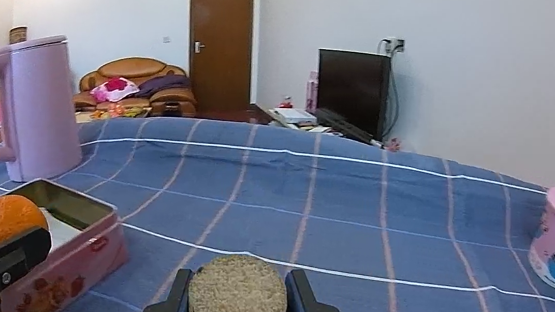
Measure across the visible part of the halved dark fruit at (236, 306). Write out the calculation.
True size ≈ 3.2 cm
Opposite edges: (188, 306), (287, 306)
Size in pixels = 287 - 188 = 99 px
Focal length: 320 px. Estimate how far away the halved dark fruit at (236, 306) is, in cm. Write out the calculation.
Distance = focal length * true size / size in pixels = 320 * 3.2 / 99 = 10.3 cm
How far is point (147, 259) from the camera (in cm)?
26.8
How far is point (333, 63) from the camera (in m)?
1.830
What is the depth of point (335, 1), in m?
1.938
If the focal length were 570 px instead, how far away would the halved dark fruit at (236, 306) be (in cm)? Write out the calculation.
Distance = focal length * true size / size in pixels = 570 * 3.2 / 99 = 18.4 cm
